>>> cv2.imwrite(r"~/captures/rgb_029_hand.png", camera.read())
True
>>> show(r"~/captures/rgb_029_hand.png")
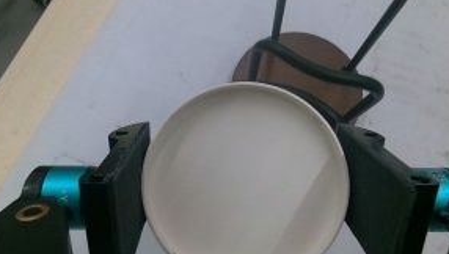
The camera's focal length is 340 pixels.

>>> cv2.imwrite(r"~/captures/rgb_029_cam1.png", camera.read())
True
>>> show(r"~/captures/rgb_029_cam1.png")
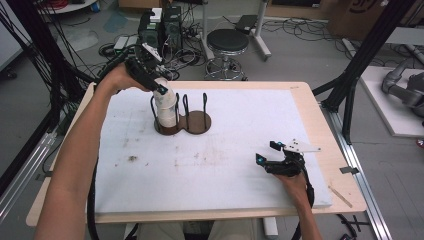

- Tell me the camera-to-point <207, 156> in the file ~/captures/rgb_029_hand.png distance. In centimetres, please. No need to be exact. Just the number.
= 10
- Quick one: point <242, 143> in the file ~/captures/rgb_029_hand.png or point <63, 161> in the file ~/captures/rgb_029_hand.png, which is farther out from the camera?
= point <63, 161> in the file ~/captures/rgb_029_hand.png
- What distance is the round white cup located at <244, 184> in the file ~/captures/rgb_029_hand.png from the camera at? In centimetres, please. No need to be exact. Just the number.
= 9
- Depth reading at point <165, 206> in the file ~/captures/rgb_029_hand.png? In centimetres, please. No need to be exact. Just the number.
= 9
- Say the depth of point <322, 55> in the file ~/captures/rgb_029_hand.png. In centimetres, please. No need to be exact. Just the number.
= 29
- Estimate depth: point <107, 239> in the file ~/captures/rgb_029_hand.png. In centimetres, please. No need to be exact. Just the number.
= 8
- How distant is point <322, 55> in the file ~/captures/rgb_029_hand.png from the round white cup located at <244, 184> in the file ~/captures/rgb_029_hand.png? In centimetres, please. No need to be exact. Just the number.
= 23
